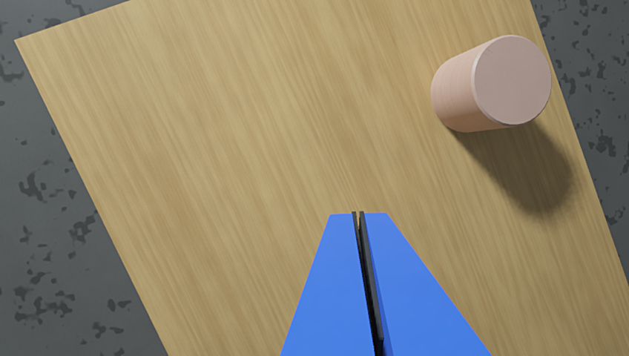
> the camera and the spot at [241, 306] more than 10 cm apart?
yes
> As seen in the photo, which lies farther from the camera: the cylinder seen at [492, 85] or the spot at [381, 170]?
I think the spot at [381, 170].
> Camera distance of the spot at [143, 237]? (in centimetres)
Looks like 23 cm.
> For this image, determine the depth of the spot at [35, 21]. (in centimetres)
The depth is 21 cm.
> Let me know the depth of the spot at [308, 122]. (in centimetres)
Close to 24 cm.
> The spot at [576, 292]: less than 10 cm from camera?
no
